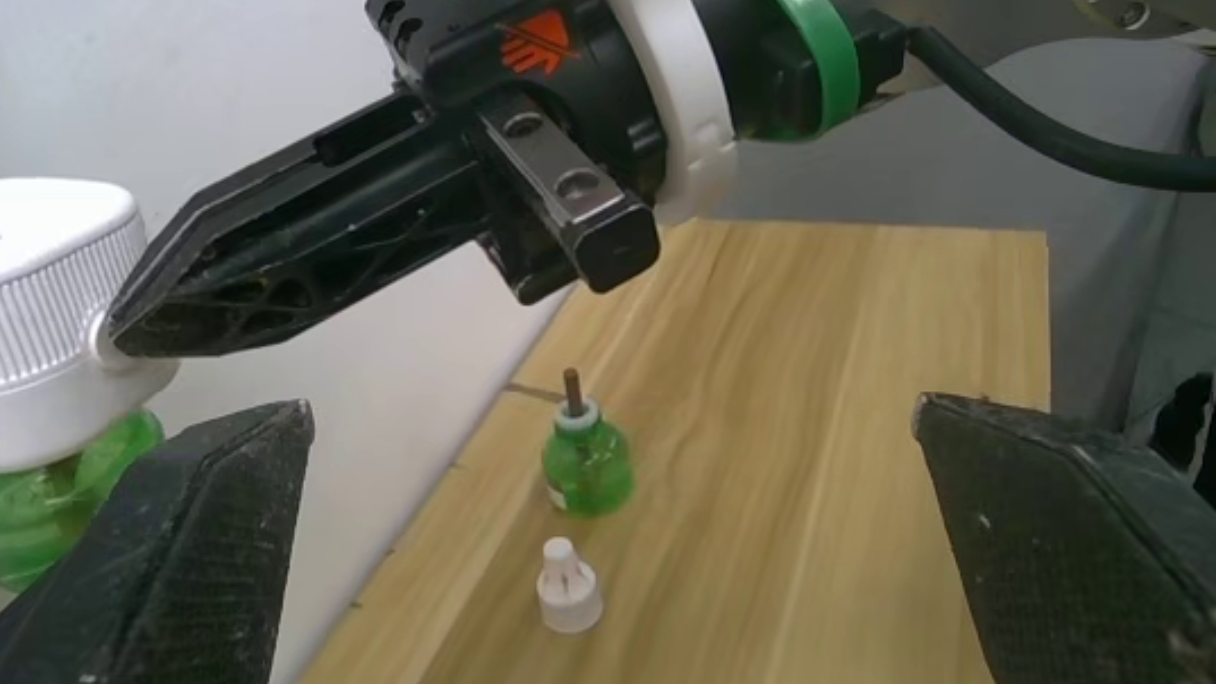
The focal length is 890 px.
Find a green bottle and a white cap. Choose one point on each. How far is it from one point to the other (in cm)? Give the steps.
Green bottle: pixel (585, 456), depth: about 44.1 cm
White cap: pixel (571, 599), depth: about 38.2 cm
Gap in the image plane: about 5.5 cm
Depth gap = 44.1 - 38.2 = 5.9 cm
Total distance = sqrt(gap in the image plane^2 + depth gap^2) = sqrt(5.5^2 + 5.9^2) = 8.1 cm
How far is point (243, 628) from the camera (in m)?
0.08
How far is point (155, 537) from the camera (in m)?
0.07
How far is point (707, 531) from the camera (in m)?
0.42
